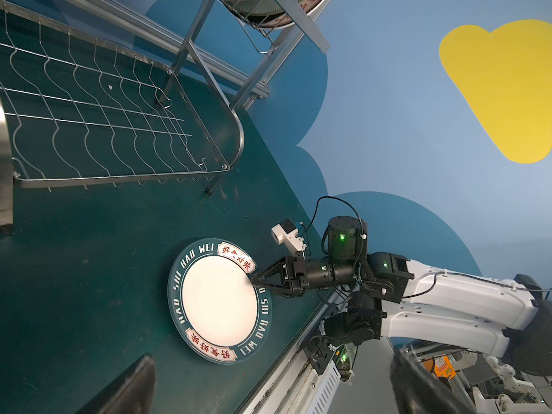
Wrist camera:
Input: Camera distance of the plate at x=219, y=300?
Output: From the viewpoint of this photo, the plate at x=219, y=300 is 14.7 inches away.
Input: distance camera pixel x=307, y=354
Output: The picture puts pixel x=307, y=354 at a depth of 17.6 inches.
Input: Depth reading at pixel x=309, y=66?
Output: Along the camera's viewing axis, pixel x=309, y=66 is 31.3 inches out.
